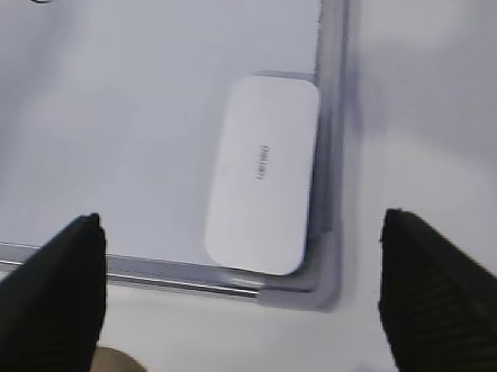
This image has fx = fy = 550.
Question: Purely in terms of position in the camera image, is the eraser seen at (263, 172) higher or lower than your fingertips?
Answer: higher

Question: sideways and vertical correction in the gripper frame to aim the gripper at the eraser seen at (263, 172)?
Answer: right by 1.8 centimeters, then down by 8.9 centimeters

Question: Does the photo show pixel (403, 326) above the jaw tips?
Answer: no

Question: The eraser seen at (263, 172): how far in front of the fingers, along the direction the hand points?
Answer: ~19.5 centimeters

